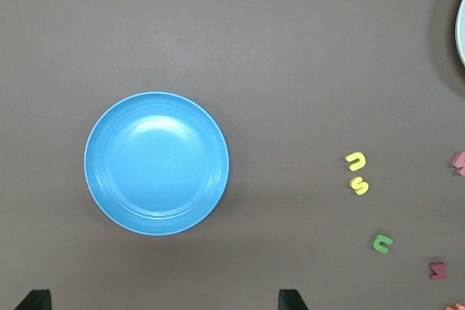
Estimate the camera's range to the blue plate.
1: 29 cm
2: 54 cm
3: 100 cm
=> 2
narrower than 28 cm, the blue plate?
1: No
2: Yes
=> 2
